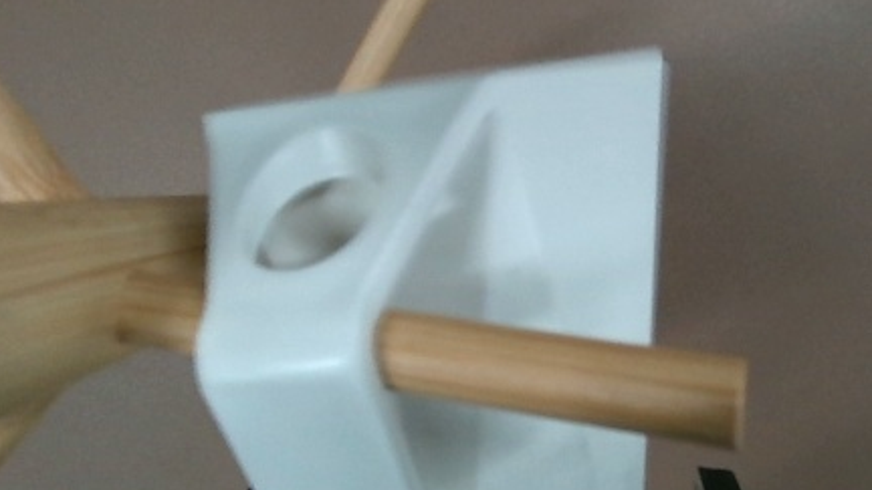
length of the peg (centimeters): 4
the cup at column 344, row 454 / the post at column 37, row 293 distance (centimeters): 4
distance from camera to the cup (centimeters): 10
